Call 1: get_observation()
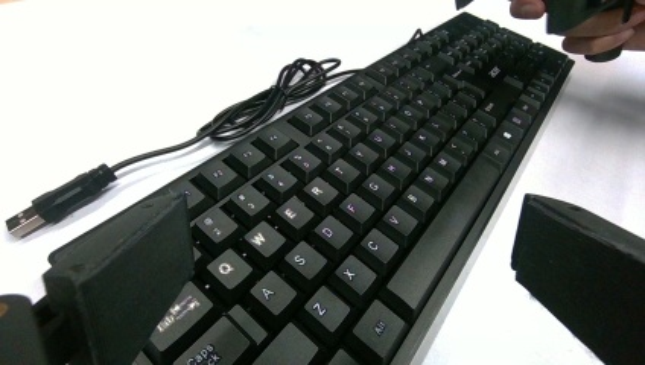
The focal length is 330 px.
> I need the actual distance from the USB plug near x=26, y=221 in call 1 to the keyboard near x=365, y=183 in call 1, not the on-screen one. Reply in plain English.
distance from the USB plug near x=26, y=221 in call 1 to the keyboard near x=365, y=183 in call 1 is roughly 157 millimeters
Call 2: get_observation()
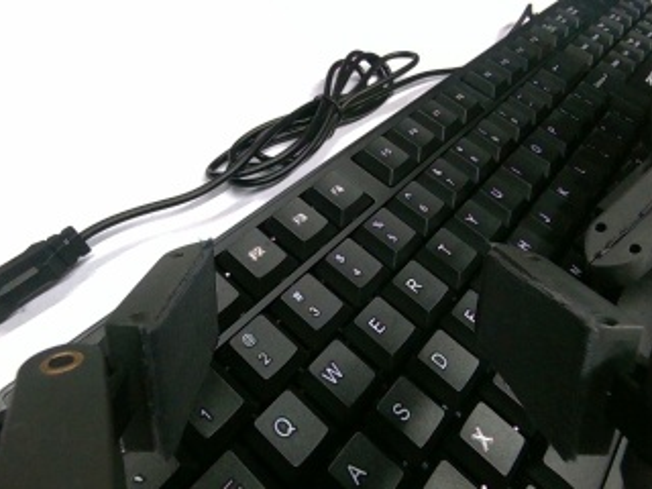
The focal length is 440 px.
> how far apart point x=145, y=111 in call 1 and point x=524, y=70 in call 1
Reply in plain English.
Between point x=145, y=111 in call 1 and point x=524, y=70 in call 1, the distance is 315 millimeters.
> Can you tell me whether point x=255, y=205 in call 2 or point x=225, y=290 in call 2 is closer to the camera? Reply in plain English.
Of the two, point x=255, y=205 in call 2 and point x=225, y=290 in call 2, the one nearest the camera is point x=225, y=290 in call 2.
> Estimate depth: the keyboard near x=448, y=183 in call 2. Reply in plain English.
The z-distance from the camera to the keyboard near x=448, y=183 in call 2 is 163 millimeters.
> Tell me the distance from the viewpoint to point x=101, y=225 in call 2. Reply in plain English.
The camera is separated from point x=101, y=225 in call 2 by 142 millimeters.
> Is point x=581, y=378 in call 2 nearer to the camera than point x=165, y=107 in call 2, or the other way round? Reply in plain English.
Comparing how far point x=165, y=107 in call 2 and point x=581, y=378 in call 2 are from the camera, the nearer is point x=581, y=378 in call 2.
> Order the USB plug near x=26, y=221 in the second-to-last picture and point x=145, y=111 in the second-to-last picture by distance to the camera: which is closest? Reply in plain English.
Of the USB plug near x=26, y=221 in the second-to-last picture and point x=145, y=111 in the second-to-last picture, the lower depth value goes to the USB plug near x=26, y=221 in the second-to-last picture.
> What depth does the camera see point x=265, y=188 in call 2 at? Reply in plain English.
The range from the camera to point x=265, y=188 in call 2 is 175 millimeters.
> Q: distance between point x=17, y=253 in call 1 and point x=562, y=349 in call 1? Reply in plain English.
Measured point to point, point x=17, y=253 in call 1 and point x=562, y=349 in call 1 are 243 millimeters apart.
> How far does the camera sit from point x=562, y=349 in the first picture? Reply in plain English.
Looking through the camera, point x=562, y=349 in the first picture is about 147 millimeters away.
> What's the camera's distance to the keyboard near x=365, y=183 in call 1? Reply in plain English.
The range from the camera to the keyboard near x=365, y=183 in call 1 is 171 millimeters.
